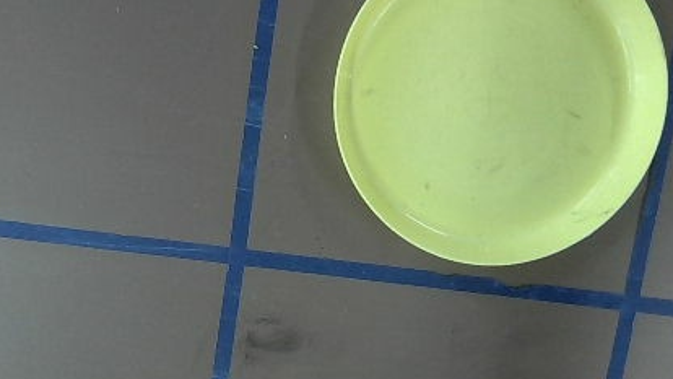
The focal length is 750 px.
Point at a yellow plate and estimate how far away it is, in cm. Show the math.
Location: (498, 93)
Edge pixels: (334, 95), (667, 95)
Size in the image = 667 - 334 = 333 px
Actual size ~ 18.9 cm
Distance from the camera = focal length * actual size / size in the image = 750 * 18.9 / 333 = 42.6 cm
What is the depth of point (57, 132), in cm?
43.2
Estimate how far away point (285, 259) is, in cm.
44.7
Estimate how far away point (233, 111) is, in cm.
43.3
